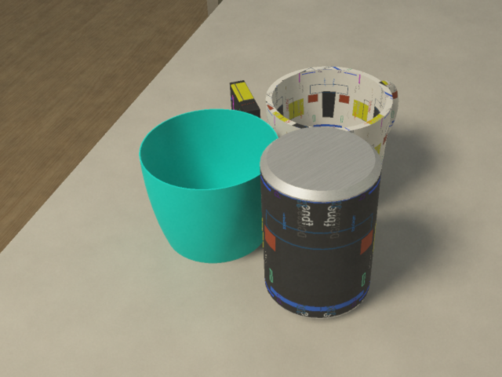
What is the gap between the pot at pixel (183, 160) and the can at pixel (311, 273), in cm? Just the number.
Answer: 0.9
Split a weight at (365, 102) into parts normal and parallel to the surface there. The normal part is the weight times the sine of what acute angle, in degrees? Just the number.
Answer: 3
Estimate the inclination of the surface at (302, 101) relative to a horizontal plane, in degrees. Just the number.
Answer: 87
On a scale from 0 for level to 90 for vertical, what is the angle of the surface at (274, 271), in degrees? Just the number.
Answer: 90
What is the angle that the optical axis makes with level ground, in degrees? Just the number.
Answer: 39
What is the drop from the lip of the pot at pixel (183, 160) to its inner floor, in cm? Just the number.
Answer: 7.1
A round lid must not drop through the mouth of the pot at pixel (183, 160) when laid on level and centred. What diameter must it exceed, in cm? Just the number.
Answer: 9.8
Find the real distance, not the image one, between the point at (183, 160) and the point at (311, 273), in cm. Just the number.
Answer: 16.6
